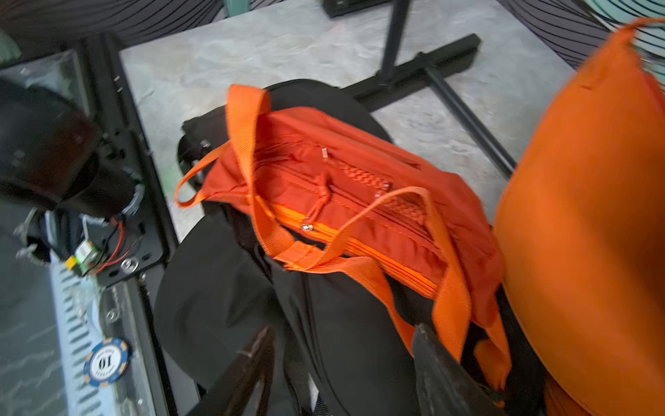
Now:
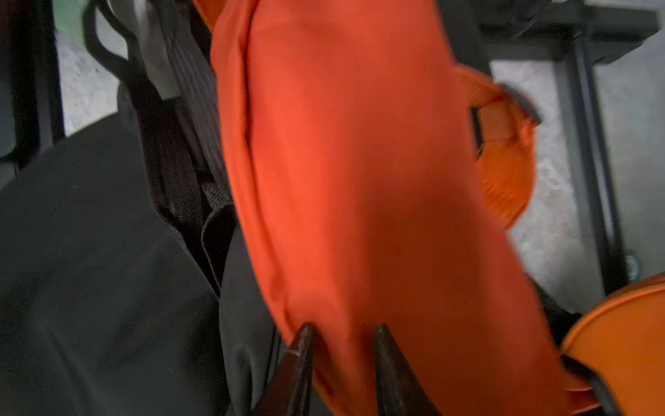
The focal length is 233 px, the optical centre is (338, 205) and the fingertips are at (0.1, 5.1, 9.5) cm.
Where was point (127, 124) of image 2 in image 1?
[210, 219]
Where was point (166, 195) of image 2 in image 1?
[239, 237]
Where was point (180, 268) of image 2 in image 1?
[250, 277]
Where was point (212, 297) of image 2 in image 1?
[269, 288]
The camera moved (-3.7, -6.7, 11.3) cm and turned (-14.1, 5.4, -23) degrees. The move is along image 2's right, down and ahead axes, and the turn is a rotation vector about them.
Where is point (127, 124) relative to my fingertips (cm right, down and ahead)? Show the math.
In image 1: (210, 219)
Lens distortion: small
Without the rotation = (210, 219) rotated by (14.1, -5.4, 23) degrees = (191, 100)
Shift in x = 191 - 127 = 64 px
Pixels from centre = 191 - 338 = -147 px
Depth = (focal length * move right - pixels from centre * move ahead) / shift = (233 * (-3.7) - (-147) * 11.3) / 64 = (-862.1 - (-1661.1)) / 64 = 799 / 64 = 12.5 cm
Right of the camera ≈ -11.4 cm
Down from the camera ≈ -4.0 cm
From the fingertips = (right, down, depth) - fingertips = (-11.4, -4.0, 12.5) - (0.1, 5.1, 9.5) = (-11.5, -9.1, 3.0) cm
Would closing now pinch that exact spot? no
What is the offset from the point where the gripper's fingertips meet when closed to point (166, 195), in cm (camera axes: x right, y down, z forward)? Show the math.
In image 1: (239, 237)
Lens distortion: small
Without the rotation = (239, 237) rotated by (14.1, -5.4, 23) degrees = (217, 132)
Shift in y = 132 - 195 = -63 px
Pixels from centre = 132 - 205 = -73 px
Depth = (focal length * move down - pixels from centre * move ahead) / shift = (233 * (-6.7) - (-73) * 11.3) / (-63) = (-1561.1 - (-824.9)) / (-63) = -736.2 / (-63) = 11.7 cm
Right of the camera = (x - centre x) * depth / focal length = (166 - 338) * 11.7 / 233 = -8.6 cm
Down from the camera = (y - centre y) * depth / focal length = (195 - 205) * 11.7 / 233 = -0.5 cm
From the fingertips = (right, down, depth) - fingertips = (-8.6, -0.5, 11.7) - (0.1, 5.1, 9.5) = (-8.7, -5.6, 2.2) cm
Would closing now pinch that exact spot? no
